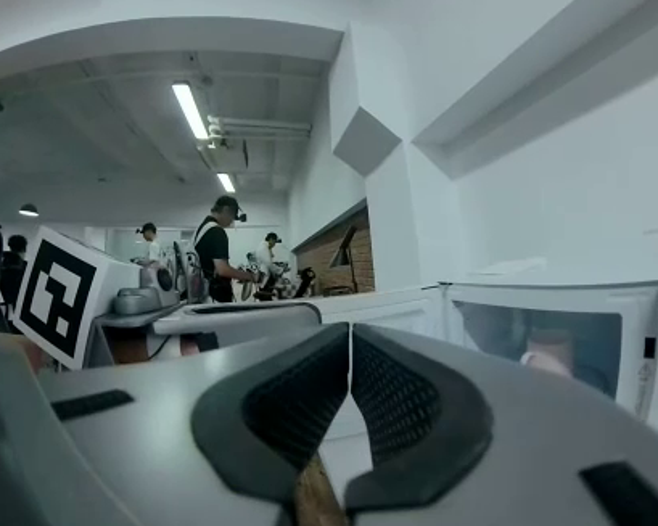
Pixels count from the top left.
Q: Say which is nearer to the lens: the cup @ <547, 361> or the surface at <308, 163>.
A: The cup @ <547, 361>
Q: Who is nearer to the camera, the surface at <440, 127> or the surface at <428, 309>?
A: The surface at <428, 309>
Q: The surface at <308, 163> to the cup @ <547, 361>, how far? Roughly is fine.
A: 3.3 m
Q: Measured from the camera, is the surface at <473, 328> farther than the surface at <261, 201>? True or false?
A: False
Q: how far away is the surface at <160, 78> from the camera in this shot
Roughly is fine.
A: 2.2 m
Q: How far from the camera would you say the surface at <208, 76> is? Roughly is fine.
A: 2.0 m
